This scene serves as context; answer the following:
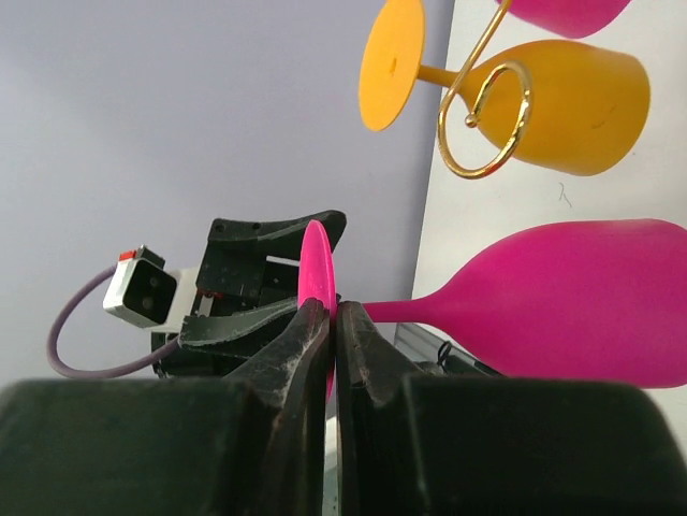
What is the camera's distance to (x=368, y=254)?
851mm

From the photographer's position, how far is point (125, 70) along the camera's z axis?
0.65m

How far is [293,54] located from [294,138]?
14.3cm

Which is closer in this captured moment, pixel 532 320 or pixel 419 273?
pixel 532 320

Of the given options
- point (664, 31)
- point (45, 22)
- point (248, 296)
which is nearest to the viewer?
point (248, 296)

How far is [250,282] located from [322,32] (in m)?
0.59

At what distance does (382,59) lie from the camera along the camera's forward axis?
246mm

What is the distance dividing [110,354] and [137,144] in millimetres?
351

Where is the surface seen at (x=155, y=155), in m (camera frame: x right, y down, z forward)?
(-0.301, -0.161, 0.680)

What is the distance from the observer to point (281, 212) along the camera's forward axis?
0.77m

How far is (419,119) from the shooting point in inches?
33.08

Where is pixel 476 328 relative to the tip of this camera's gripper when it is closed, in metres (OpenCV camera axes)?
(0.062, 0.014, 0.036)

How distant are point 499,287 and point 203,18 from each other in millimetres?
691

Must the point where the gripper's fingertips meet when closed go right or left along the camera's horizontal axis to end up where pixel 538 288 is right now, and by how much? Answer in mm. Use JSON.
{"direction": "right", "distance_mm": 89}

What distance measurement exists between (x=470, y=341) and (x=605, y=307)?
0.06 metres

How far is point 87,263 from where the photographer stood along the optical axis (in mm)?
671

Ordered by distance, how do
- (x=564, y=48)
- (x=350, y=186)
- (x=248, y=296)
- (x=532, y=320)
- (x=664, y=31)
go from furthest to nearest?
(x=350, y=186)
(x=664, y=31)
(x=248, y=296)
(x=564, y=48)
(x=532, y=320)

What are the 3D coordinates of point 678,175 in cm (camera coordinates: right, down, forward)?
(32.8, -7.6, 40.4)

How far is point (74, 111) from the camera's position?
0.63 meters

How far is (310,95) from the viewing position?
756 mm

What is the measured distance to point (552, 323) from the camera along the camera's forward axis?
0.593ft

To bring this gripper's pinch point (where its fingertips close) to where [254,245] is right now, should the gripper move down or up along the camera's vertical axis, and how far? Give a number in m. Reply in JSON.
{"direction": "up", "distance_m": 0.026}

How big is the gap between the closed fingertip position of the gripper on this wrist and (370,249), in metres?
0.70

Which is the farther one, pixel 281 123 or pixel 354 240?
pixel 354 240

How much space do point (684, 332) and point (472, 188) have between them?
1.766 ft

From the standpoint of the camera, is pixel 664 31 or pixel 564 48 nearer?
pixel 564 48

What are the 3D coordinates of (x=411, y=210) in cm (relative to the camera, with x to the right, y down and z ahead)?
(14.6, -9.1, 86.7)
